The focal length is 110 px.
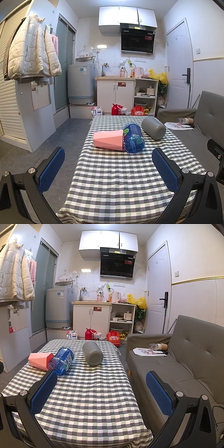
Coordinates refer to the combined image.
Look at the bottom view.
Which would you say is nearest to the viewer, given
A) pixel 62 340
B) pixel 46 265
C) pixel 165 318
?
pixel 62 340

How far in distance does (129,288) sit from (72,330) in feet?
5.167

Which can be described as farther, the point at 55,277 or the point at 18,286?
the point at 55,277

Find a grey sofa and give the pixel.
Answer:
[196, 353]

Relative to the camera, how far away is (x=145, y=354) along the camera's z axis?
1.018m

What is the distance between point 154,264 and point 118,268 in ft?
2.625

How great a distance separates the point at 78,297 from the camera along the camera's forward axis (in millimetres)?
2216

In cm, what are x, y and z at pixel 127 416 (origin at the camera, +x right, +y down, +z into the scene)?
(4.1, 18.3, 19.1)

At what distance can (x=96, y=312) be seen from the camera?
198.8cm

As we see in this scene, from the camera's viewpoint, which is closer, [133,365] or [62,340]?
[62,340]

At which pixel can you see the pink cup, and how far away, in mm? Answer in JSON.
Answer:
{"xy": [40, 360], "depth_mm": 299}

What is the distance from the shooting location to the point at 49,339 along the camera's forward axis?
6.440 feet

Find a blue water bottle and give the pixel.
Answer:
(62, 360)

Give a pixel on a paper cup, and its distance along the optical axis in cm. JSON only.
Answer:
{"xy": [162, 346], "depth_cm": 112.3}

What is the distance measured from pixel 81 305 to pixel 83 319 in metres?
0.269

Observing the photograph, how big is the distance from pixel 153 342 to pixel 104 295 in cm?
161.4

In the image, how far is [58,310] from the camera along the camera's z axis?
5.964 feet

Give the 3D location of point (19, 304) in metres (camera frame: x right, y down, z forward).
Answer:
(-1.166, -0.423, 0.935)

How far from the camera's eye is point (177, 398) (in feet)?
0.188

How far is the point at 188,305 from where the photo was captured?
3.162 ft

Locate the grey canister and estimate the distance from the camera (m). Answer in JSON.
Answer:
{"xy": [92, 354], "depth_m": 0.382}

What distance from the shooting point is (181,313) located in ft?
3.681
